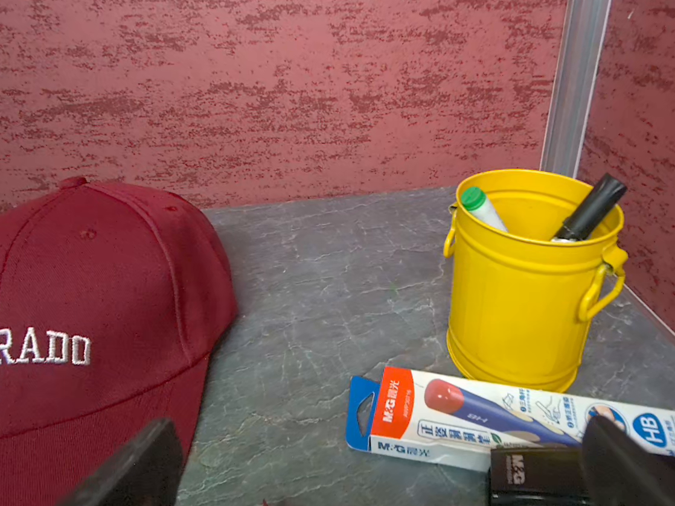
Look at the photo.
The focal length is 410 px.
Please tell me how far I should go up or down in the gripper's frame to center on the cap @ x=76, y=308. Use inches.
Down 2.2 in.
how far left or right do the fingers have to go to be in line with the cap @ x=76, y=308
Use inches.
Left 6.7 in.
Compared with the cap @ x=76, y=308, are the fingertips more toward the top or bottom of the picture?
Bottom.
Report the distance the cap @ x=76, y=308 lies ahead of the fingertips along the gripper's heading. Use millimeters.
115 mm.
